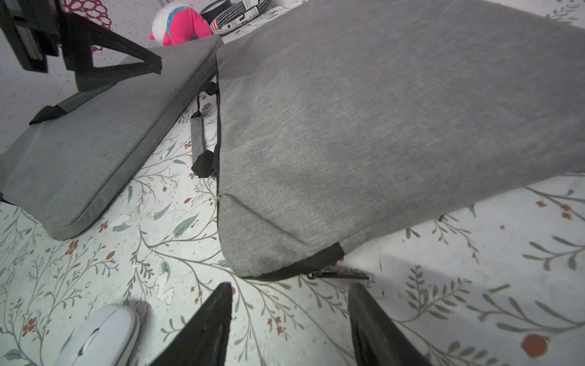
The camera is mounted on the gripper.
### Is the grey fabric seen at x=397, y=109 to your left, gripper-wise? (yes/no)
no

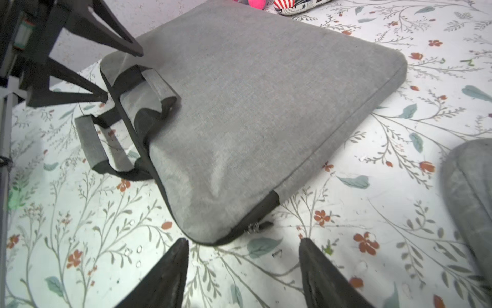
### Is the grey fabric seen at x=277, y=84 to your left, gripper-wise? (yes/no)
no

